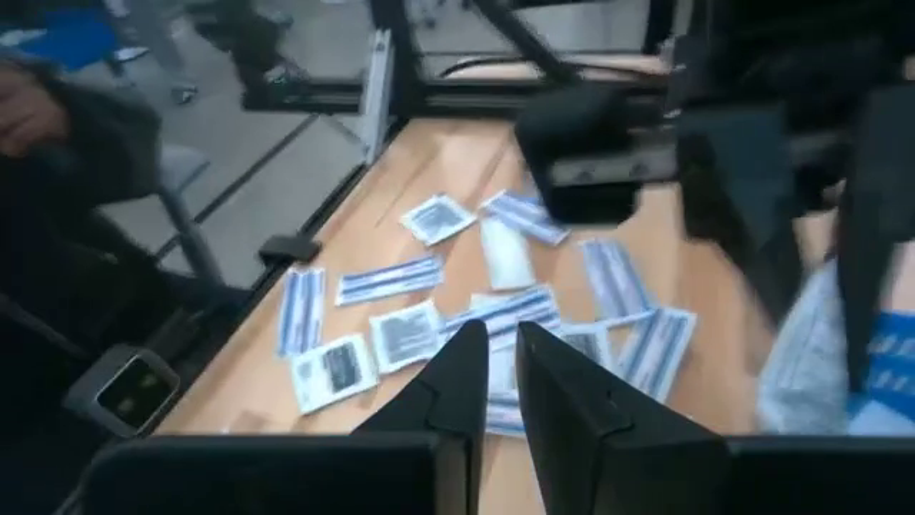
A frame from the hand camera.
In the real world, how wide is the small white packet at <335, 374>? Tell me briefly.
The small white packet at <335, 374> is roughly 5.6cm across.
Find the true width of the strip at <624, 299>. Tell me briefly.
In reality, the strip at <624, 299> is 3.7cm wide.
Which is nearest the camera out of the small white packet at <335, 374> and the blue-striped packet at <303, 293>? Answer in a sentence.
Looking at the small white packet at <335, 374> and the blue-striped packet at <303, 293>, what sits nearer the lens is the small white packet.
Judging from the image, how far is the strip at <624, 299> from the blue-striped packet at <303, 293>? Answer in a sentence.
The Euclidean distance from the strip at <624, 299> to the blue-striped packet at <303, 293> measures 26.0cm.
